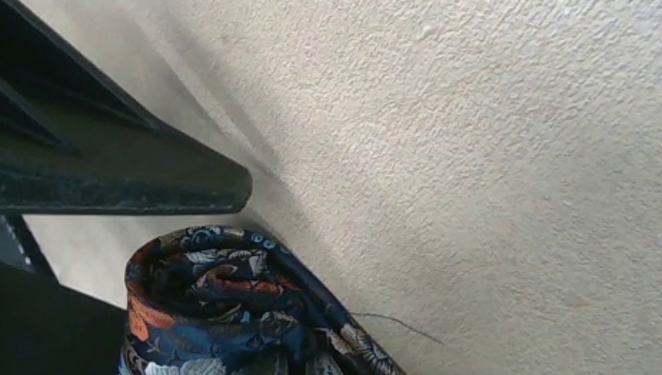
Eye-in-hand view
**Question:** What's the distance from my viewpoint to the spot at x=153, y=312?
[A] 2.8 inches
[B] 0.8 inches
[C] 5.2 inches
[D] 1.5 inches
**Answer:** C

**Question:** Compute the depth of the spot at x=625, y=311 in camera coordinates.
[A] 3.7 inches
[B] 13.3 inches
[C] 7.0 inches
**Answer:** A

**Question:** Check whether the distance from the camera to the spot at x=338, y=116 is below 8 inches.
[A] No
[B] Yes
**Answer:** B

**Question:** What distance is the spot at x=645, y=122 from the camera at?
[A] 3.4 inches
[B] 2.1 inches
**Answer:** A

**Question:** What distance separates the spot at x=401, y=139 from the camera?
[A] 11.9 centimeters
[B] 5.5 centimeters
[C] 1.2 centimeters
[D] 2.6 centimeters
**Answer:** A

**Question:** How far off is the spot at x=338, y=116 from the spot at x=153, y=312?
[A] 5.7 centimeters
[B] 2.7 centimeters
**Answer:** A

